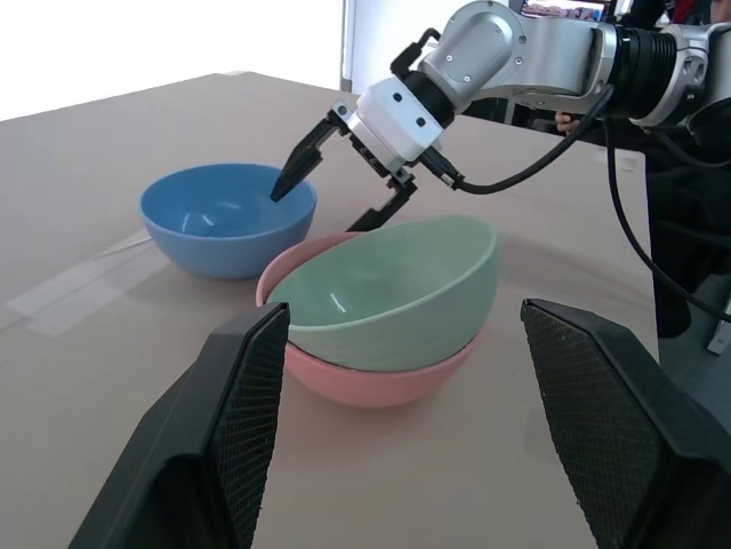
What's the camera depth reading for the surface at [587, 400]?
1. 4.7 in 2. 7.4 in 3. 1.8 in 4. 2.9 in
4
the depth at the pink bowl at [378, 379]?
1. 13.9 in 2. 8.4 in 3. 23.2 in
2
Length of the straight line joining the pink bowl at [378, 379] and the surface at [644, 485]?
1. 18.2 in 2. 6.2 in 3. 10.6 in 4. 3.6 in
2
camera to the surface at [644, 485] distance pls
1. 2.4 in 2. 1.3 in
1
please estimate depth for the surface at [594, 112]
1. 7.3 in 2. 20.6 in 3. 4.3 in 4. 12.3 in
4
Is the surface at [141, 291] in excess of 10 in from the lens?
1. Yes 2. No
1
